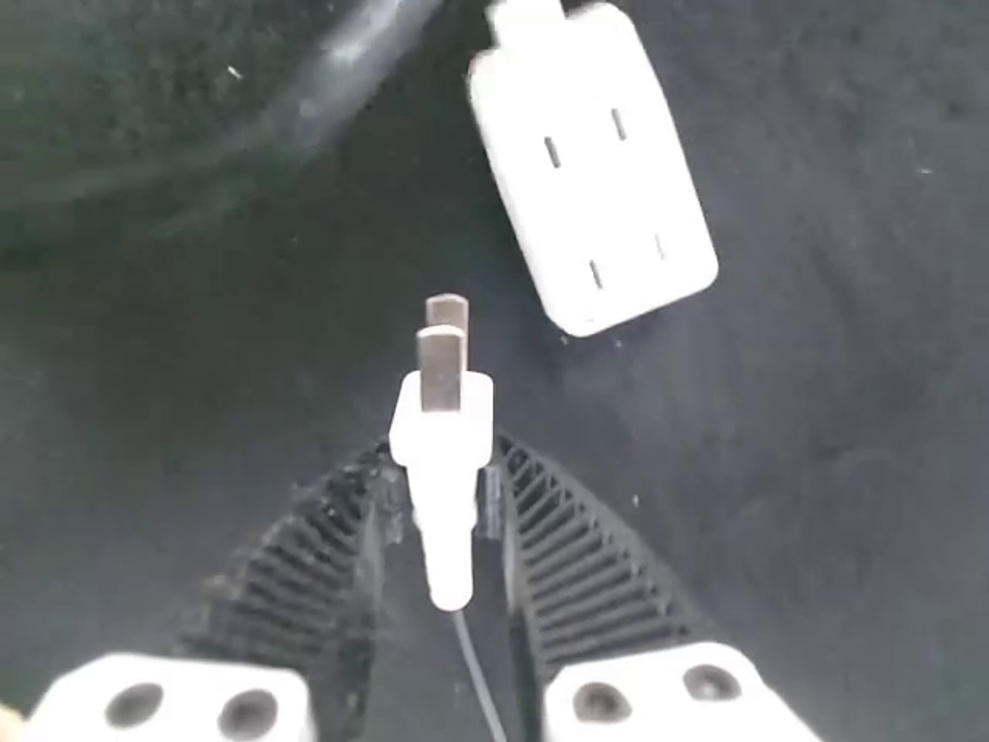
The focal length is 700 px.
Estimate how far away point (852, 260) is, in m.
0.143
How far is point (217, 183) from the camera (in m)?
0.131
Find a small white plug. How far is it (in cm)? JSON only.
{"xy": [441, 436], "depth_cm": 11.2}
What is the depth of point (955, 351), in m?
0.149
